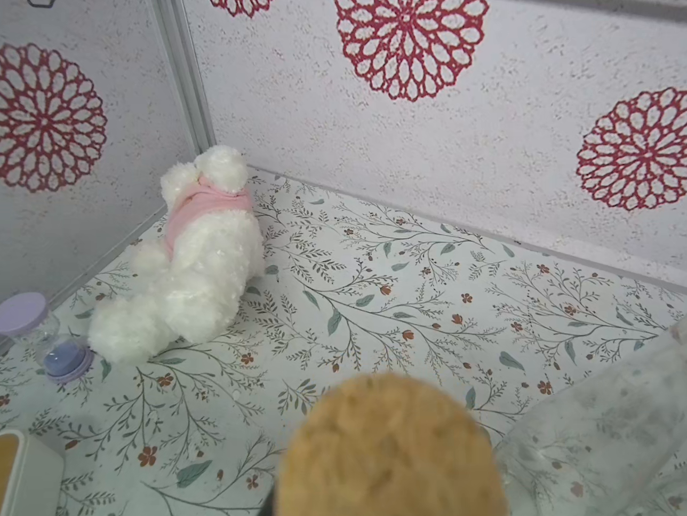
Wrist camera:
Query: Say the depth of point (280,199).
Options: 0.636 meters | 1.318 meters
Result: 0.636 meters
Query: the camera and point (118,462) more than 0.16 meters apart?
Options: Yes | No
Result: Yes
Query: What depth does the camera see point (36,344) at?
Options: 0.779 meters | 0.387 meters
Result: 0.387 meters
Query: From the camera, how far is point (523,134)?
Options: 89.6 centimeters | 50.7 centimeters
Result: 50.7 centimeters
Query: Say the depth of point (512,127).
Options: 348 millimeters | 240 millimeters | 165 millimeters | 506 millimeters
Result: 506 millimeters
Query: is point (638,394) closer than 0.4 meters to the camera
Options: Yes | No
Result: Yes
